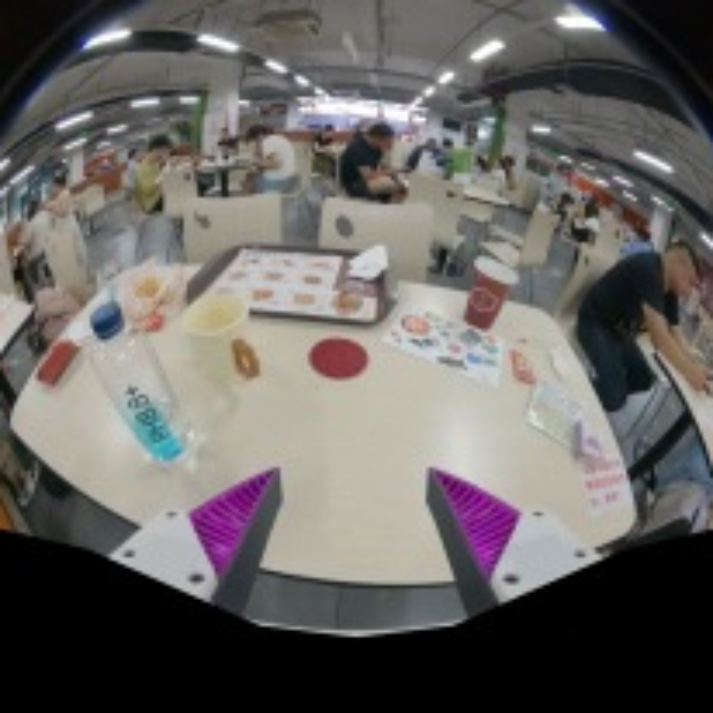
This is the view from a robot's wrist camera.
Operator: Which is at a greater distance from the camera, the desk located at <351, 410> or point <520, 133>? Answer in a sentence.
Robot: It's point <520, 133>.
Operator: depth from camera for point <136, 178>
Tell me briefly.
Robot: Close to 1.82 meters.
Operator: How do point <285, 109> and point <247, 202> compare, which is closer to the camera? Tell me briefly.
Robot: Point <247, 202>, I think.
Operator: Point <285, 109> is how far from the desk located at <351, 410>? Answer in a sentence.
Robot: I get 7.83 meters.
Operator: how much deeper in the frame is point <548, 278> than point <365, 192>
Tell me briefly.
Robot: 0.51 meters more distance.
